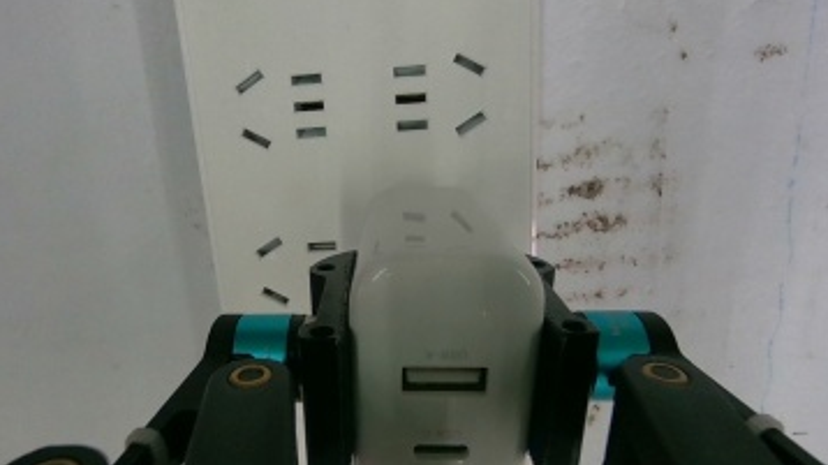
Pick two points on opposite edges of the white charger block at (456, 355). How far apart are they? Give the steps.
Real span ≈ 2.8 cm
Edges: (357, 355), (535, 355)
Span in pixels = 535 - 357 = 178 px
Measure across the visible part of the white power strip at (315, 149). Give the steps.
Real span ≈ 8.4 cm
Edges: (197, 149), (530, 149)
Span in pixels = 530 - 197 = 333 px
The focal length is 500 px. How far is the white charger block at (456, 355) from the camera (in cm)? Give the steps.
Depth = focal length × real span / span in pixels = 500 × 2.8 / 178 = 7.9 cm
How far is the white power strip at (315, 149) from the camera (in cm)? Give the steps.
Depth = focal length × real span / span in pixels = 500 × 8.4 / 333 = 12.6 cm
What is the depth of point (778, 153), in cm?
14.6
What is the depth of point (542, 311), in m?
0.08
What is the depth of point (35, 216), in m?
0.17
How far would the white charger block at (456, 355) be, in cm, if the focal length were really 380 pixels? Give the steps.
Depth = focal length × real span / span in pixels = 380 × 2.8 / 178 = 6.0 cm
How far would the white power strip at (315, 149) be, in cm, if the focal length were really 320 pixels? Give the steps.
Depth = focal length × real span / span in pixels = 320 × 8.4 / 333 = 8.1 cm
